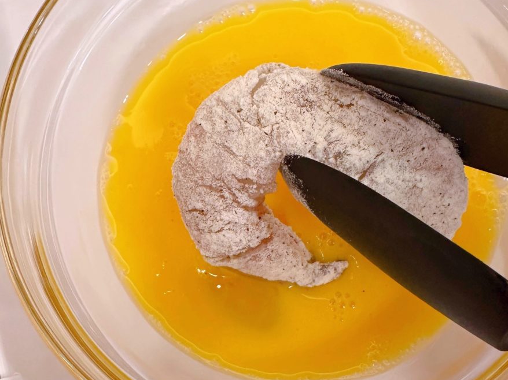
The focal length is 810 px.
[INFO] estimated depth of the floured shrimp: 17.7 cm.
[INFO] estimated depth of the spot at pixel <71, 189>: 20.7 cm.
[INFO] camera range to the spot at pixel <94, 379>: 17.8 cm.
